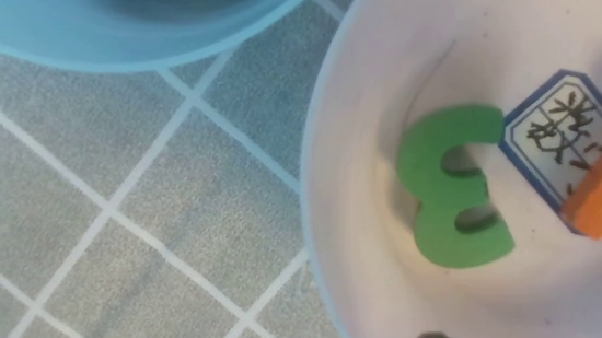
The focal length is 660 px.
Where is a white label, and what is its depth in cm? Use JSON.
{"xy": [558, 130], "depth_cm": 16.3}
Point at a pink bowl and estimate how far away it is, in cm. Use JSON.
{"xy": [361, 316], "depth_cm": 14.2}
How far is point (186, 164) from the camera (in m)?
0.179
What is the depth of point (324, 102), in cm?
12.3
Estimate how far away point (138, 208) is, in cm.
18.4
